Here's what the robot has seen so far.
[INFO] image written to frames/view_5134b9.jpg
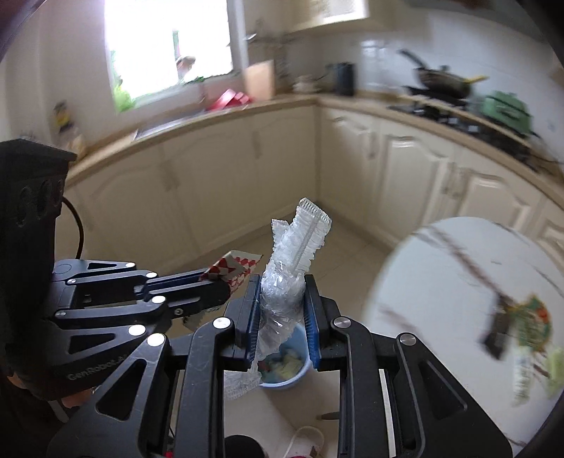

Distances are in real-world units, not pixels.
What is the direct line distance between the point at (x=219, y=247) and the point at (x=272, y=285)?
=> 1.151 m
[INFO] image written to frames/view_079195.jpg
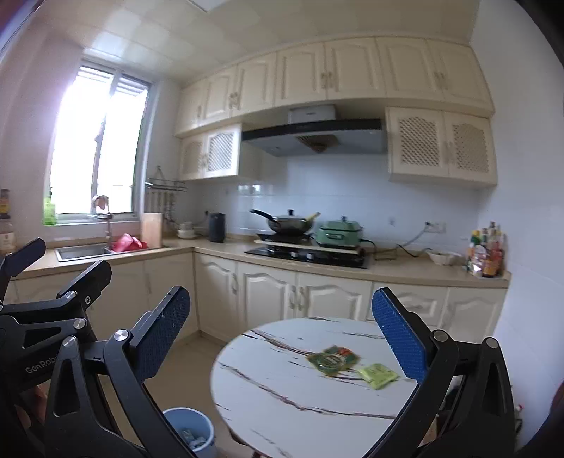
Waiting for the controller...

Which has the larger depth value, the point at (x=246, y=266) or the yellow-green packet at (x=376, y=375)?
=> The point at (x=246, y=266)
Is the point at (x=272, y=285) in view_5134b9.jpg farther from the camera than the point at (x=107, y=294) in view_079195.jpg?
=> No
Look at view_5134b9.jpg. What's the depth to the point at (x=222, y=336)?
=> 0.067 m
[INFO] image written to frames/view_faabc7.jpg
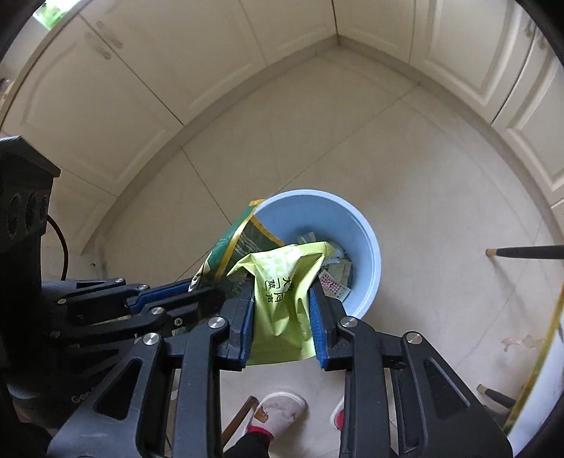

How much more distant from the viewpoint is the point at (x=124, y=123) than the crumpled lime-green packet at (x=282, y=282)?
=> 0.398 m
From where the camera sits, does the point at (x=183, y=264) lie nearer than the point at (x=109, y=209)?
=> Yes
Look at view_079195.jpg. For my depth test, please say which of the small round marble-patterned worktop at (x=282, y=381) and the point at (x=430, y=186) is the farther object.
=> The point at (x=430, y=186)
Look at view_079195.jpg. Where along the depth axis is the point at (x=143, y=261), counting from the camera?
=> 1.088 m
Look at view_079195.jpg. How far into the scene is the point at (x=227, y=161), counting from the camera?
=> 1.625 m
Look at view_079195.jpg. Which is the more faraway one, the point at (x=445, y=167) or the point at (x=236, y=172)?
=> The point at (x=236, y=172)
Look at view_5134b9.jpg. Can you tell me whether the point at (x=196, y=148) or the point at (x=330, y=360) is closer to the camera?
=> The point at (x=330, y=360)
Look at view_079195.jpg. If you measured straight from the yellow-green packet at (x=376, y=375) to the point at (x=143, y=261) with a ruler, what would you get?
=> 1.248 m
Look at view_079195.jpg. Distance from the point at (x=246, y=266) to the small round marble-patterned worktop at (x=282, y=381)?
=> 0.912 m
